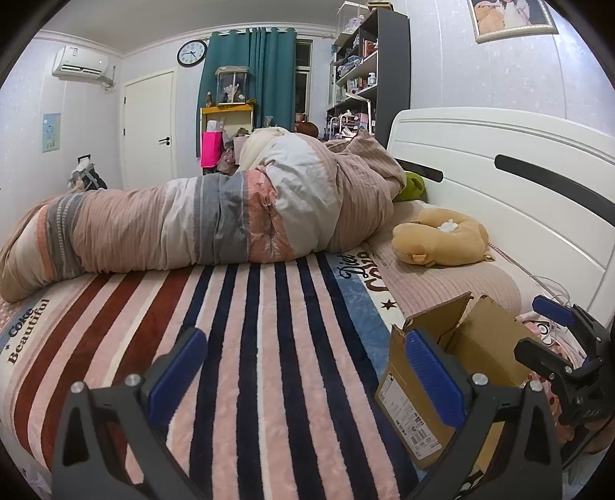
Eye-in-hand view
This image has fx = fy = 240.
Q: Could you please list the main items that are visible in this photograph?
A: A bed with striped bedding, a rolled duvet, a tan plush item, a cardboard box, a shelf, a teal curtain, a clock, a door, an air conditioner and robotic grippers are visible.
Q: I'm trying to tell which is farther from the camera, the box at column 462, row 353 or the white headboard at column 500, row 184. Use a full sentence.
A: Seen from the camera, of the box at column 462, row 353 and the white headboard at column 500, row 184 the further one is the white headboard.
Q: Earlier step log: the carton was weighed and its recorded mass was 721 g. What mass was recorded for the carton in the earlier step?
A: 721 g.
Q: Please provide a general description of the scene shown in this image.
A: The image shows a bedroom viewed across a bed covered with a striped sheet, with bedding bundled along its far side. Parts of robotic grippers with blue pads appear in the foreground, near an open carton. In the background are a door, a curtain, shelving and a wall-mounted air conditioner.
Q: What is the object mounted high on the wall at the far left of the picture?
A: A white air conditioner.
